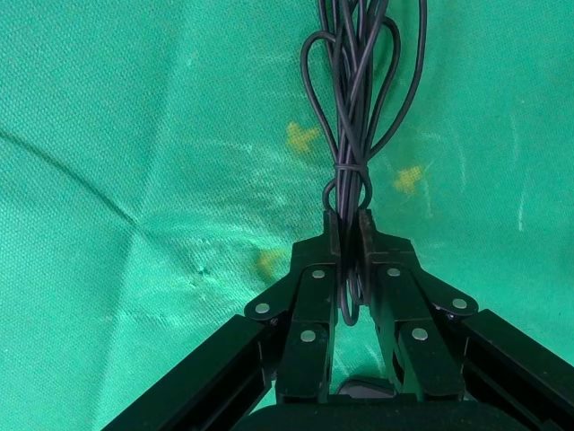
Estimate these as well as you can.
The distance separating the surface at [207, 107] and the surface at [418, 374] is roughly 12.7 cm.
From the surface at [555, 268] to the surface at [343, 89] it is 17.0 cm.
The distance from the surface at [325, 410] to the surface at [311, 86] is 12.9 cm.
The surface at [311, 86] is at a depth of 16.2 cm.
